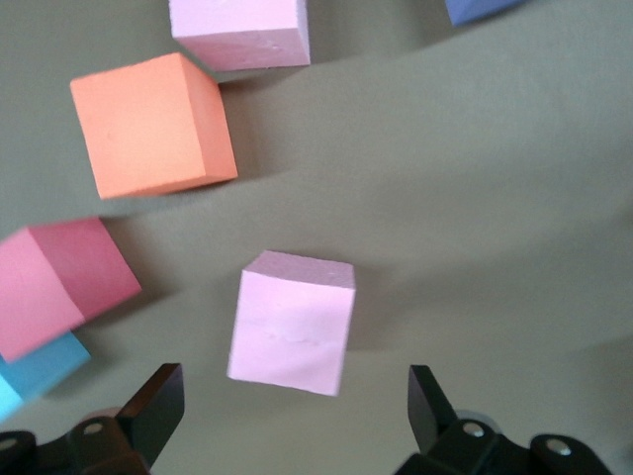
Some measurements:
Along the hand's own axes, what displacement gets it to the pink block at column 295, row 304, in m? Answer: left 0.003, up 0.025, forward 0.042
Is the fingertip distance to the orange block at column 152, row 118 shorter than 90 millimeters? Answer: No.
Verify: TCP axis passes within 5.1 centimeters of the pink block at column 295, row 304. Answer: Yes.
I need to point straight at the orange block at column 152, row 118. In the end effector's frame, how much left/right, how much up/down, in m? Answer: left 0.074, up 0.122
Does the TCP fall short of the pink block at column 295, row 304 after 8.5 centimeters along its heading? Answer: No.
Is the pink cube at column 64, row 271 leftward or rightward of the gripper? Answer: left
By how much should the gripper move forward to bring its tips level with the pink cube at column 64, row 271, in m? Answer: 0.055
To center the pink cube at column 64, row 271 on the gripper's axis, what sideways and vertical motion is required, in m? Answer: left 0.134, up 0.041
